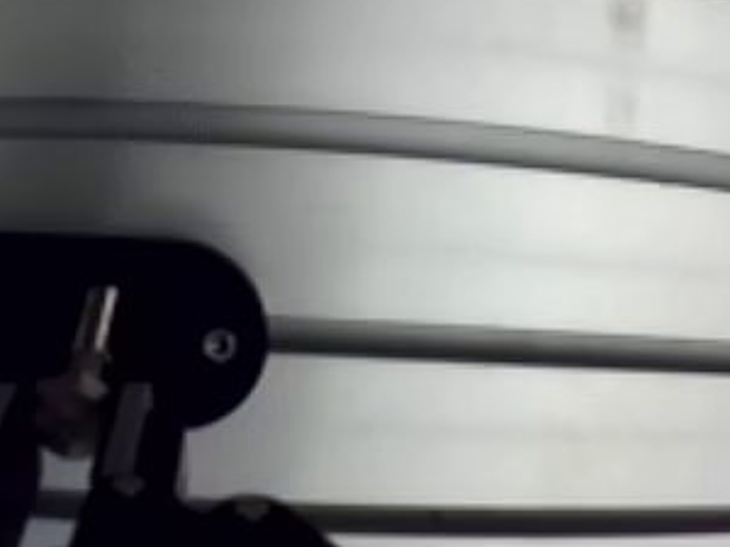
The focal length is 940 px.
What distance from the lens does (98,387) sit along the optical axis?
0.568ft

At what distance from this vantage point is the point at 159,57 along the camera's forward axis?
207 millimetres

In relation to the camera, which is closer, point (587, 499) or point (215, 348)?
point (215, 348)

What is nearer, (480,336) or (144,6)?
(144,6)

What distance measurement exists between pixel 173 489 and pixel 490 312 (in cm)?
11.5

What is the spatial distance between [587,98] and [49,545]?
0.18 metres

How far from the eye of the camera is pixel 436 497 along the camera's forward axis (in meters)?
0.24

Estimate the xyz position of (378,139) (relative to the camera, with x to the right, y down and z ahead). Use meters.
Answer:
(0.003, -0.032, 0.224)

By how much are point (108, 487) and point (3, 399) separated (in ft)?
0.13

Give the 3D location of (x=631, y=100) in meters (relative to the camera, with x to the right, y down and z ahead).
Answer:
(0.067, -0.043, 0.223)

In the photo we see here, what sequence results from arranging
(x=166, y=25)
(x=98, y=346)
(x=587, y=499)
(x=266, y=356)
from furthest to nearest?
(x=587, y=499) > (x=266, y=356) > (x=166, y=25) > (x=98, y=346)

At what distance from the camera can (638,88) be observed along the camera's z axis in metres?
0.22

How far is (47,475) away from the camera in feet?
0.74

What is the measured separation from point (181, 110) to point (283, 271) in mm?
45

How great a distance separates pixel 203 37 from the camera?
207mm

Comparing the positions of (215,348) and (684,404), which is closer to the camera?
(215,348)

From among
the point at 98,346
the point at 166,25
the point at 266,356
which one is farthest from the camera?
the point at 266,356

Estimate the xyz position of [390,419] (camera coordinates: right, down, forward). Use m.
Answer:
(0.007, 0.037, 0.236)

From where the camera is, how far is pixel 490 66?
0.22 meters

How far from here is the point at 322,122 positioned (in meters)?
0.22

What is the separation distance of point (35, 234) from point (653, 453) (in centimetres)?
17.3

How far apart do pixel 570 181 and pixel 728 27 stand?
0.06 meters

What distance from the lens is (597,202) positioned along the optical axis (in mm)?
228
